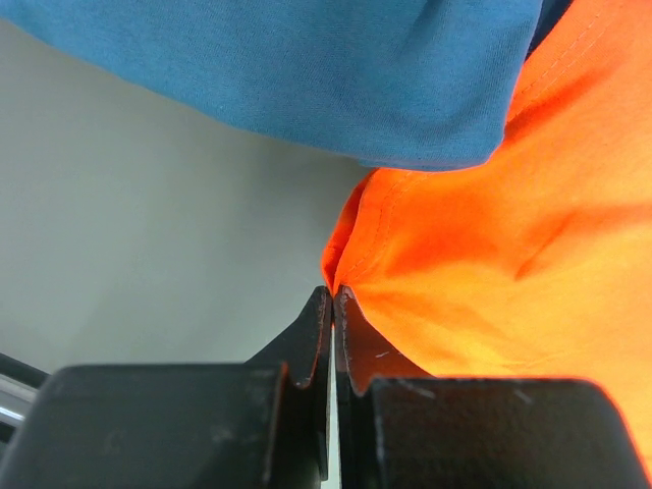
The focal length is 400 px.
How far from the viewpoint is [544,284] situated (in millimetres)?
192

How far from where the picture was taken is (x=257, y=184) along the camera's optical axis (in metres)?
0.182

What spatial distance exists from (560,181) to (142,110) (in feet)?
0.607

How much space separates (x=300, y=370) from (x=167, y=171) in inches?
5.42

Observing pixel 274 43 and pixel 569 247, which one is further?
pixel 569 247

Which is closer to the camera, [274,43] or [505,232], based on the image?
[274,43]

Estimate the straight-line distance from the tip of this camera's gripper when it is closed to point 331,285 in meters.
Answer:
0.021

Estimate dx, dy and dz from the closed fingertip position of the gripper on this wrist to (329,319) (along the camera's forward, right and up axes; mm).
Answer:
(-39, -1, -1)

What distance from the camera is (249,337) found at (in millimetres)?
214

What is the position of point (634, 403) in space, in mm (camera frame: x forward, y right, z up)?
(224, 173, -90)

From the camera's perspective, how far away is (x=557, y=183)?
0.573ft

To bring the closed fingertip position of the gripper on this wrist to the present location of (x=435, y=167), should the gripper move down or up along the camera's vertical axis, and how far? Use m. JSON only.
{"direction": "up", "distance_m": 0.045}

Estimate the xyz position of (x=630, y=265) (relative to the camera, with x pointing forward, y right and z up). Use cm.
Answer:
(19.0, 14.4, -1.0)

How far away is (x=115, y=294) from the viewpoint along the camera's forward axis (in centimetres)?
20.4

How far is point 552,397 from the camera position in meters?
0.032

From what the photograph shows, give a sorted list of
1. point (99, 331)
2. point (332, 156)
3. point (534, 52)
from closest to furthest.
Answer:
point (534, 52), point (332, 156), point (99, 331)

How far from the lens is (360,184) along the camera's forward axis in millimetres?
175

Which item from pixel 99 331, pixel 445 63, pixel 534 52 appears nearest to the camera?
pixel 445 63

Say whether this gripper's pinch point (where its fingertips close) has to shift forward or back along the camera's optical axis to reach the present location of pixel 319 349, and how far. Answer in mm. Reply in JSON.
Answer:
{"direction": "back", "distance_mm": 62}

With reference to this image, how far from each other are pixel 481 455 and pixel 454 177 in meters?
0.155

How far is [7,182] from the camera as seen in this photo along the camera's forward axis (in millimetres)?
182

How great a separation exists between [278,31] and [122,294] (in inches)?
6.02

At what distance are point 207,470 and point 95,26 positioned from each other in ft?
0.465

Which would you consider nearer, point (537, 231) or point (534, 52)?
point (534, 52)

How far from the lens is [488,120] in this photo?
12.1 cm

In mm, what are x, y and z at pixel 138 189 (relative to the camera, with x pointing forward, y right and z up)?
(183, -89, 25)

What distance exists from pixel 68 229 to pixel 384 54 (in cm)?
16.6
